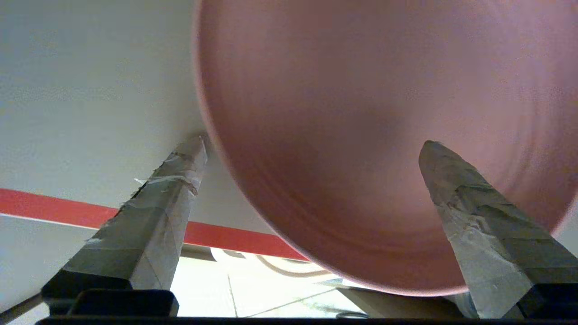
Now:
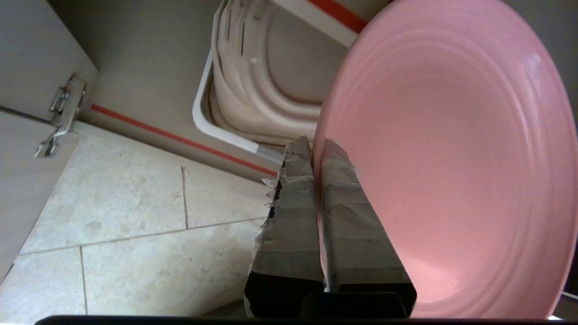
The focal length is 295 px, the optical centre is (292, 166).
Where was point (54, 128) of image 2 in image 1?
hidden
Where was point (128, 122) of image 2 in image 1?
hidden
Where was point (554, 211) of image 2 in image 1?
out of view
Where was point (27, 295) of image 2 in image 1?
out of view
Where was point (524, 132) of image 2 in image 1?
out of view
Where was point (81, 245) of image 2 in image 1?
out of view
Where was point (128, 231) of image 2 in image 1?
out of view
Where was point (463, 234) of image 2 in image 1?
out of view
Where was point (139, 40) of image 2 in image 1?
hidden
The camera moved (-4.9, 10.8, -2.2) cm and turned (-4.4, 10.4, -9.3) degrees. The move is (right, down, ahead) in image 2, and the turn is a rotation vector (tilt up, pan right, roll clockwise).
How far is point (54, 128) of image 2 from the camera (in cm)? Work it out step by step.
Match in image 1: hidden, so can't triangulate
Estimated depth ≈ 35.2 cm
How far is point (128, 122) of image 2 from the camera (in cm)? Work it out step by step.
Match in image 1: hidden, so can't triangulate
Estimated depth ≈ 49.0 cm
